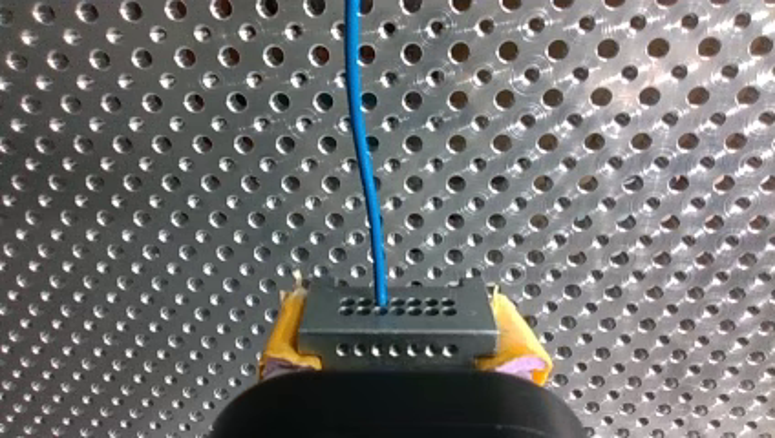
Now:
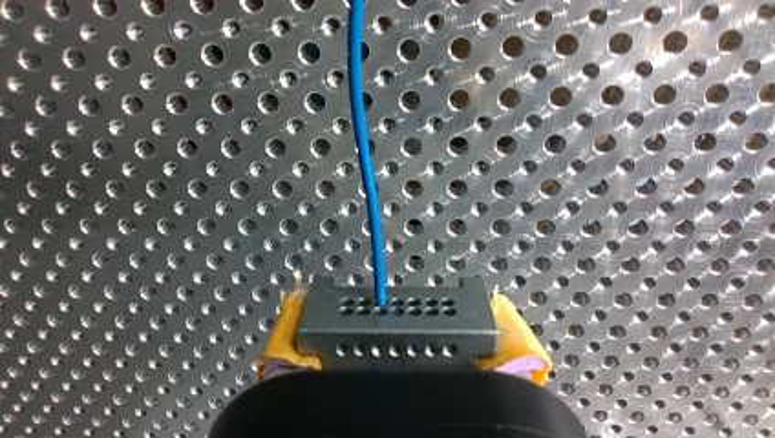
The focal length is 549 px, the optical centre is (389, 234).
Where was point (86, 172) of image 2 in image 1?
[106, 166]
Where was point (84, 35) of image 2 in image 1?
[111, 37]
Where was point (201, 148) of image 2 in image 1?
[216, 144]
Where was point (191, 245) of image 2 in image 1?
[202, 237]
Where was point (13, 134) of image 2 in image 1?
[38, 129]
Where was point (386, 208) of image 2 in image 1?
[388, 203]
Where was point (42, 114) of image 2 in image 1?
[67, 110]
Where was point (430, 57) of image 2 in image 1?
[431, 60]
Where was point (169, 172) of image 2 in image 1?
[184, 167]
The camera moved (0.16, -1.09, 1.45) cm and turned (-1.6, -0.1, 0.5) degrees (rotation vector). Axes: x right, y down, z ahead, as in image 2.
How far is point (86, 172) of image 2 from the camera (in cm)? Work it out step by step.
Match in image 1: (106, 166)
Lens distortion: small
Corrected for the turn = (106, 166) rotated by (1.6, 0.1, -0.5) degrees = (105, 153)
Disparity in x = 105 − 86 = 19 px
Pixels from centre = 105 − 389 = -284 px
Depth = (focal length × move right − pixels from centre × move ahead) / disparity = (549 × 0.16 − (-284) × 1.45) / 19 = (87.84 − (-411.8)) / 19 = 499.64 / 19 = 26.3 cm
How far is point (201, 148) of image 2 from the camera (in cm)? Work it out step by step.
Match in image 1: (216, 144)
Lens distortion: small
Corrected for the turn = (216, 144) rotated by (1.6, 0.1, -0.5) degrees = (215, 130)
Disparity in y = 130 − 148 = -18 px
Pixels from centre = 130 − 234 = -104 px
Depth = (focal length × move down − pixels from centre × move ahead) / disparity = (549 × (-1.09) − (-104) × 1.45) / (-18) = (-598.41 − (-150.8)) / (-18) = -447.61 / (-18) = 24.9 cm
